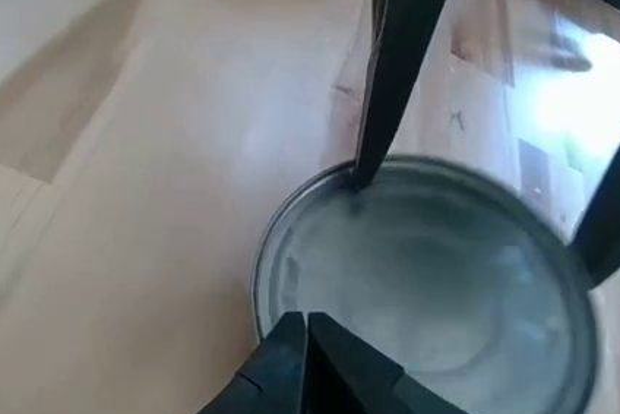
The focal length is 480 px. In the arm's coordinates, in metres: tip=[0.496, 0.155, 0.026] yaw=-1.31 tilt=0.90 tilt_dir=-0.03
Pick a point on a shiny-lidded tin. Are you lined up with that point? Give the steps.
Shiny-lidded tin: at (423, 256)
Spot straight below the gripper: (269, 364)
Error right in the image ≈ 0.039 m
Error up in the image ≈ 0.028 m
Image right, in the arm's axes = (cos(yaw), sin(yaw)) = (cos(-1.31), sin(-1.31)) = (0.258, -0.966)
Image up, in the arm's axes = (-sin(yaw), cos(yaw)) = (0.966, 0.258)
Move = error right * image right + error up * image up = 0.039 * (0.258, -0.966) + 0.028 * (0.966, 0.258) = (0.037, -0.030) m
New position = tip + move = (0.496, 0.155) + (0.037, -0.030) = (0.533, 0.125) m
Distance to move = sqrt(0.037^2 + (-0.030)^2) = 0.048 m
Lined up (within 0.02 m)? 0.048 >= 0.02, so no
